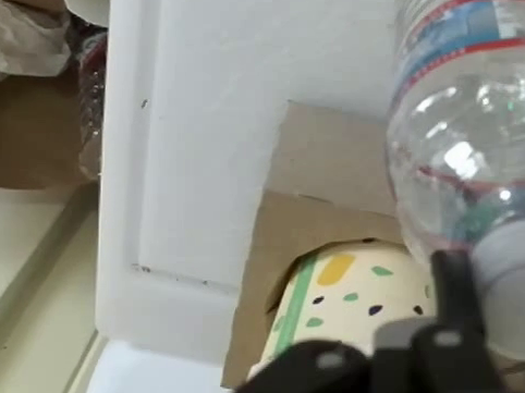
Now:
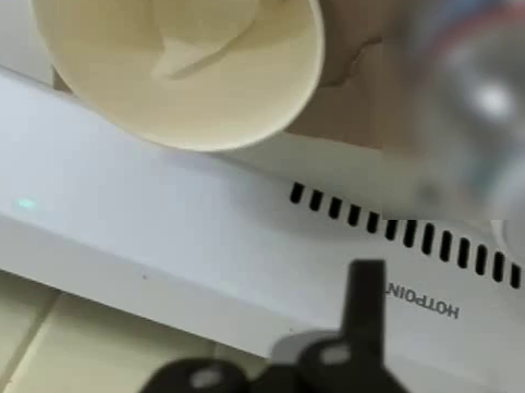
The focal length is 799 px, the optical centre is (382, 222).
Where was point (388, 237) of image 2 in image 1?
out of view
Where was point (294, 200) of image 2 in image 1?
out of view
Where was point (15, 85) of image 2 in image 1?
hidden
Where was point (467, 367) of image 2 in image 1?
out of view
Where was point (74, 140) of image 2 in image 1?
out of view
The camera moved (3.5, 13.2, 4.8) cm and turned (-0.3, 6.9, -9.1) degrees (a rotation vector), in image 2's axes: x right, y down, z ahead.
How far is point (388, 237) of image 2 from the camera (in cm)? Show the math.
Match in image 1: out of view, so can't triangulate
Depth by eye ≈ 43.2 cm
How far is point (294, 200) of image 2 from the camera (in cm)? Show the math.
Match in image 1: out of view, so can't triangulate
Depth by eye ≈ 42.1 cm
